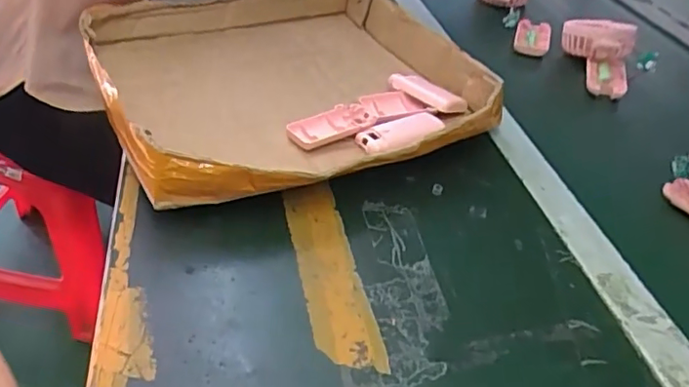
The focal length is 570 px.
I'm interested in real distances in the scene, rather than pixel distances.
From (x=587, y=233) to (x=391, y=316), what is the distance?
0.214 metres

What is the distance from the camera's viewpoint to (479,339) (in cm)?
45.1

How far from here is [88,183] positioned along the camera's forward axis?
3.069 feet

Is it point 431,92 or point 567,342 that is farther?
point 431,92

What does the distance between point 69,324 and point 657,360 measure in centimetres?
115.0

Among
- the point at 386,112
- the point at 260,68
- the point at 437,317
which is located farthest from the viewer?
the point at 260,68

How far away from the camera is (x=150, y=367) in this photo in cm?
39.1

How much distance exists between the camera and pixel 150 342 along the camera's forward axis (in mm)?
409

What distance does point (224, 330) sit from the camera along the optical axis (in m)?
0.425

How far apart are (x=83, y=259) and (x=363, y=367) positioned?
0.899 metres

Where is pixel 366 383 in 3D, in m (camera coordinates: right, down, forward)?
(0.013, 0.131, 0.409)

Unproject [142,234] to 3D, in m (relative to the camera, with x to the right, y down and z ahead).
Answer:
(-0.176, 0.036, 0.482)

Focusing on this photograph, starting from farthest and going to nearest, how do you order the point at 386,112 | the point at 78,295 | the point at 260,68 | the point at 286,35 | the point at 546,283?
the point at 78,295 → the point at 286,35 → the point at 260,68 → the point at 386,112 → the point at 546,283

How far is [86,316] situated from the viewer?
121.7 centimetres

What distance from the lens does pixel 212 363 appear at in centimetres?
40.5

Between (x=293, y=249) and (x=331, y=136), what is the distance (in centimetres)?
15.3

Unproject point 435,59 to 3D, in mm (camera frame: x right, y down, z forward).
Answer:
(112, -169, 728)

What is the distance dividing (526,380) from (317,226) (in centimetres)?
20.2

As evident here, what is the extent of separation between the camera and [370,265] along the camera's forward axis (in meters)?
0.494

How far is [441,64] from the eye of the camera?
2.347 feet

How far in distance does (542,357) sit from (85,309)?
1.053 m

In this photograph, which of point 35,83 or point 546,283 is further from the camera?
point 35,83
